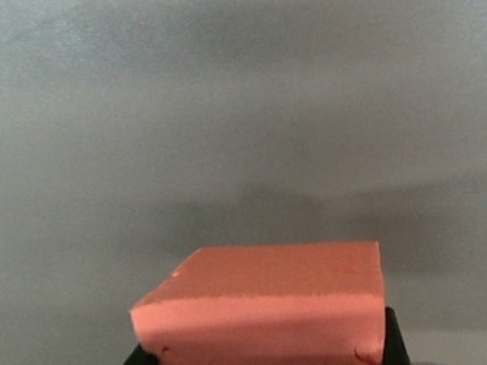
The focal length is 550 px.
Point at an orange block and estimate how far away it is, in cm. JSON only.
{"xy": [267, 334], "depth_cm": 12.8}
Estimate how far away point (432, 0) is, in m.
0.20
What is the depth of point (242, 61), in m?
0.22
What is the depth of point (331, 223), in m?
0.23
